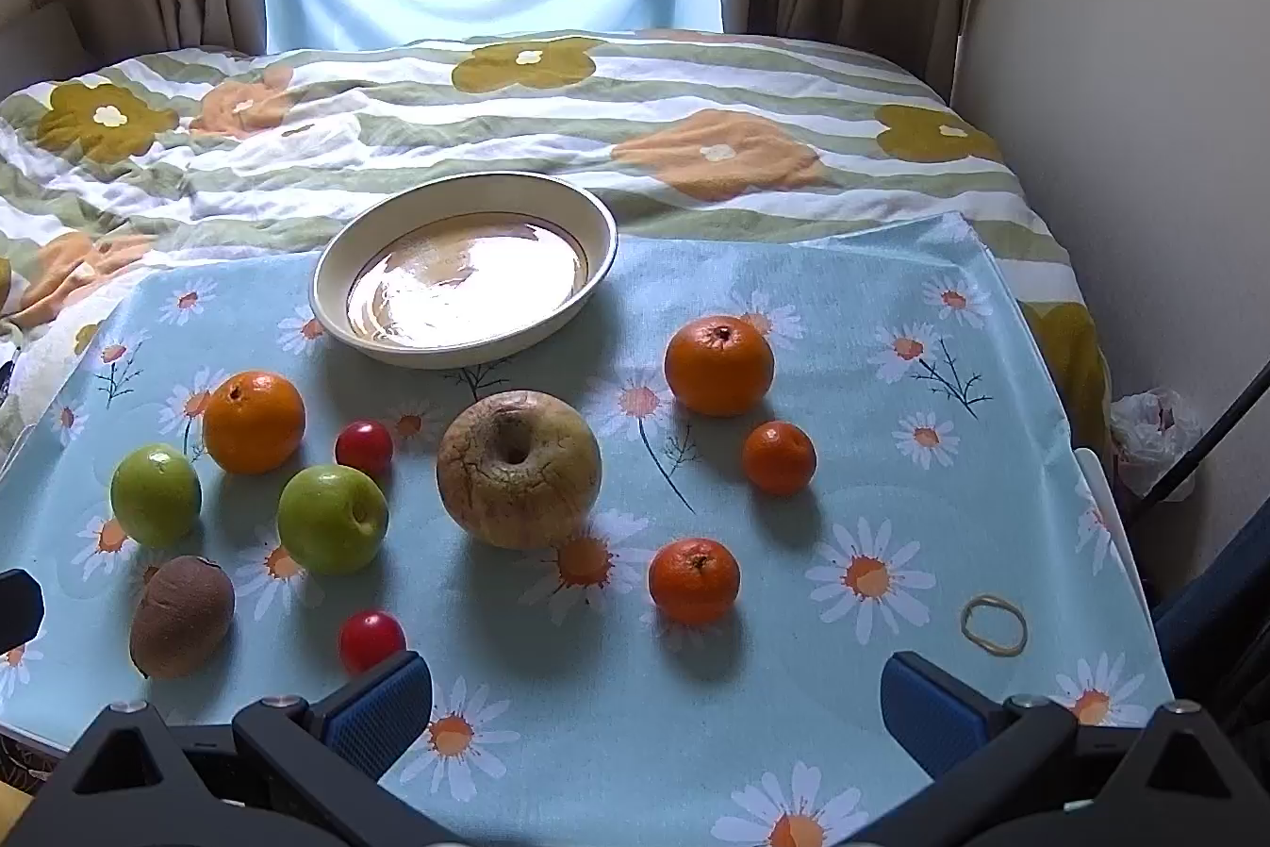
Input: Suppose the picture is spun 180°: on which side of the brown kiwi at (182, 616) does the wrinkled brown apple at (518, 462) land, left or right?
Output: left
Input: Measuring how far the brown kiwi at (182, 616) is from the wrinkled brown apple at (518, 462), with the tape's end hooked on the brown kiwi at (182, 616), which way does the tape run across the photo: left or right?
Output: right
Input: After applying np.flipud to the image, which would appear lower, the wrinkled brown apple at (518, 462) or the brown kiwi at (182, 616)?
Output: the wrinkled brown apple
